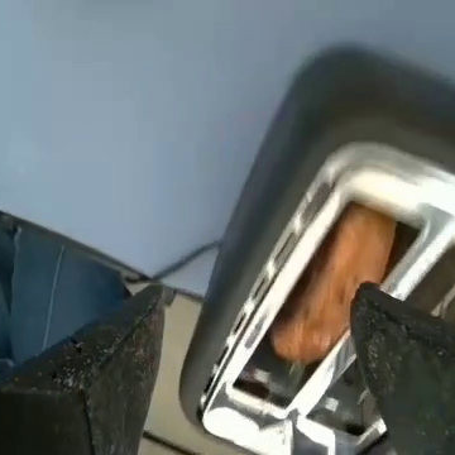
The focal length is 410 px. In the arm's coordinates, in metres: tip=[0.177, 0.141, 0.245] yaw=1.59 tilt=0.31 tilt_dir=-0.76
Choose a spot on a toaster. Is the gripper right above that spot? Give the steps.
Toaster: at (315, 139)
Going straight down, the gripper lands at: (282, 169)
Offset right in the image ~ 0.012 m
Offset up in the image ~ 0.014 m
Image right, in the arm's axes = (cos(yaw), sin(yaw)) = (cos(1.59), sin(1.59)) = (-0.019, 1.000)
Image up, in the arm's axes = (-sin(yaw), cos(yaw)) = (-1.000, -0.019)
Move = offset right * image right + offset up * image up = 0.012 * (-0.019, 1.000) + 0.014 * (-1.000, -0.019) = (-0.014, 0.012) m
New position = tip + move = (0.177, 0.141) + (-0.014, 0.012) = (0.163, 0.153) m
Length of the move = sqrt((-0.014)**2 + 0.012**2) = 0.018 m
Lined up (within 0.02 m)? 0.018 < 0.02, so yes
